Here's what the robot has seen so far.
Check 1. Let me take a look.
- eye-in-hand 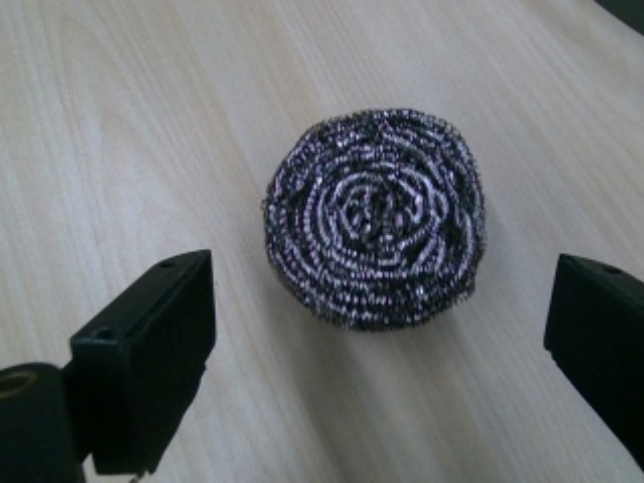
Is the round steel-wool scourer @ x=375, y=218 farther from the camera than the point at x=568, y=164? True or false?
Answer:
False.
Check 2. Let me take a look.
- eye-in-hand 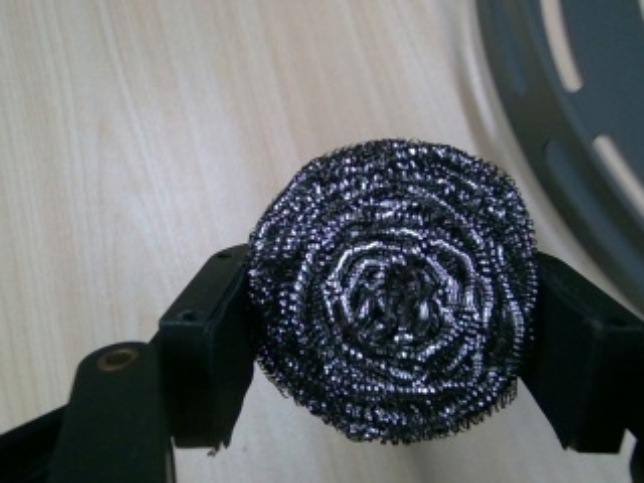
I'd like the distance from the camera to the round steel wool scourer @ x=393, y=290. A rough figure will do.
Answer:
~65 millimetres.
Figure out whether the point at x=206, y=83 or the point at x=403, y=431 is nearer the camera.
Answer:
The point at x=403, y=431.
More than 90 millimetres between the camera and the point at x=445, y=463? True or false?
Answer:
True.
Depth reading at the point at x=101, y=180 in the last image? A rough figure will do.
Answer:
~191 millimetres.
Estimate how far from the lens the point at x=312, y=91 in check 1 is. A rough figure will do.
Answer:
~154 millimetres.
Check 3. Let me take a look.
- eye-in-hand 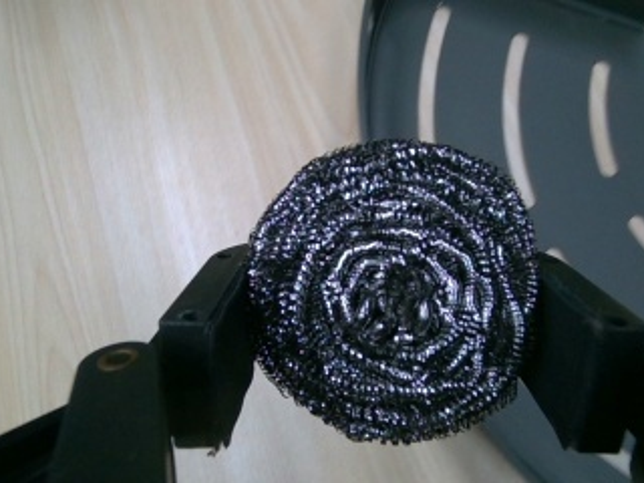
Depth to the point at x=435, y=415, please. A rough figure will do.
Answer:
~66 millimetres.
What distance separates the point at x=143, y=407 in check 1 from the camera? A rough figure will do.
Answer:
~66 millimetres.
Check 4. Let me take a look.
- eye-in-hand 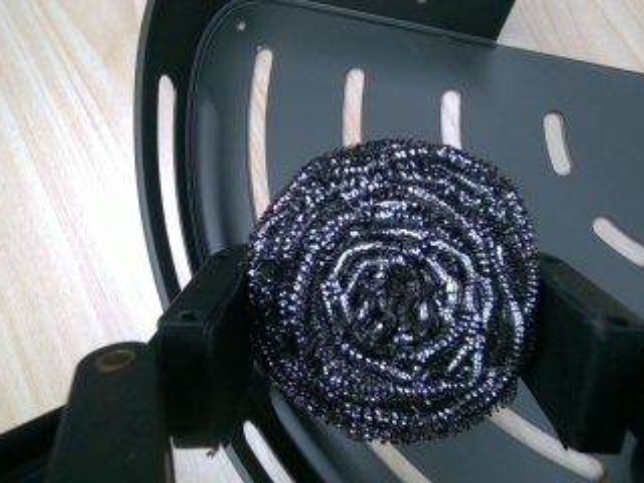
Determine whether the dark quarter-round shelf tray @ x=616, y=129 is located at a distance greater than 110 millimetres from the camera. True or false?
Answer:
True.
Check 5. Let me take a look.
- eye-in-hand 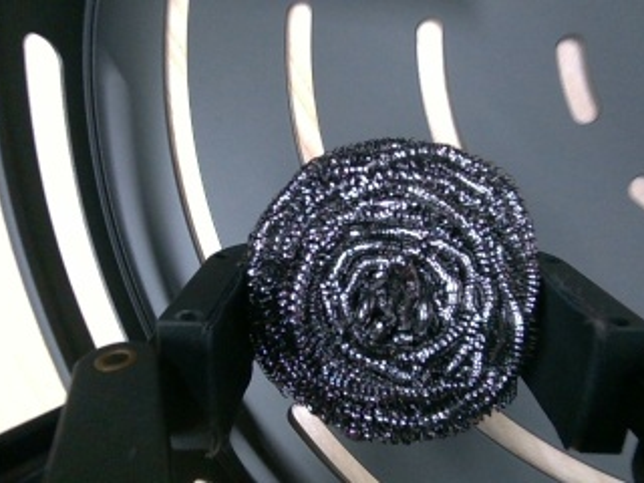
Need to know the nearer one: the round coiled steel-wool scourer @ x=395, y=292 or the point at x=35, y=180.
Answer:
The round coiled steel-wool scourer @ x=395, y=292.
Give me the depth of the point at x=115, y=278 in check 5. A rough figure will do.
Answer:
~143 millimetres.
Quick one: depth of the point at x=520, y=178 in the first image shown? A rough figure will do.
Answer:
~144 millimetres.
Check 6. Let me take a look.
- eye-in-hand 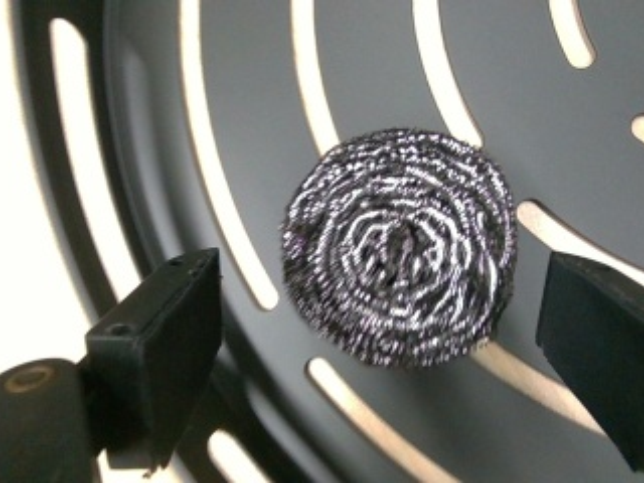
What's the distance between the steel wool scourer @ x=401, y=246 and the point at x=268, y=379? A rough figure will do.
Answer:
~72 millimetres.
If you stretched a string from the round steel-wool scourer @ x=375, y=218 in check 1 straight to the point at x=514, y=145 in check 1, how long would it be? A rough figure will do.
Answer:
~72 millimetres.
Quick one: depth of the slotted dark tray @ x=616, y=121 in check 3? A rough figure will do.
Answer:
~200 millimetres.
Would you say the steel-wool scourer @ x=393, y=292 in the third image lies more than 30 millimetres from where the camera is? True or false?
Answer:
True.
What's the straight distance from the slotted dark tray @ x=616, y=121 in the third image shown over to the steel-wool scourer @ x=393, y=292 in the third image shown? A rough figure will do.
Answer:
~196 millimetres.
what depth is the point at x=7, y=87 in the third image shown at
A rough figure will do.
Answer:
~242 millimetres.
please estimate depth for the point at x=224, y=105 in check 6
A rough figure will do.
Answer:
~150 millimetres.
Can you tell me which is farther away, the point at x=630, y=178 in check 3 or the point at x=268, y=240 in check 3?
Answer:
The point at x=630, y=178 in check 3.
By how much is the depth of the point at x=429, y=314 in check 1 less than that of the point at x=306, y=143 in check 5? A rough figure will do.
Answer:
29 millimetres.
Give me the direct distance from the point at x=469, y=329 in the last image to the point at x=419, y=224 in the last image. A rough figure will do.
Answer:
~26 millimetres.
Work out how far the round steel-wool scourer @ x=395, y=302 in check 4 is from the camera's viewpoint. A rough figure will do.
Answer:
~66 millimetres.
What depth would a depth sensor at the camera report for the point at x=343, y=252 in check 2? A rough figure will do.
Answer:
~67 millimetres.
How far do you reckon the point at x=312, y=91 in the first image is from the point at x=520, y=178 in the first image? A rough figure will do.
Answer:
~77 millimetres.
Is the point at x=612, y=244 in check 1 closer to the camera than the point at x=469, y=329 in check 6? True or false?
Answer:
False.
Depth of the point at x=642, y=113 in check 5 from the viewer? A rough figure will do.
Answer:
~122 millimetres.
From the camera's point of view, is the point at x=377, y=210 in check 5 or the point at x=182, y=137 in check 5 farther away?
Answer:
The point at x=182, y=137 in check 5.
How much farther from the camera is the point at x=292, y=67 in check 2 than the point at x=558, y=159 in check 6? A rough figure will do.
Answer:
62 millimetres.
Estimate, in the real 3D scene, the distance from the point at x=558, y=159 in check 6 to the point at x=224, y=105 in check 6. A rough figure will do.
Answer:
~109 millimetres.
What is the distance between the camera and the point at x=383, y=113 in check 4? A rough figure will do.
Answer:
~180 millimetres.
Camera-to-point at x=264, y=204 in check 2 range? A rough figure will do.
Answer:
~183 millimetres.
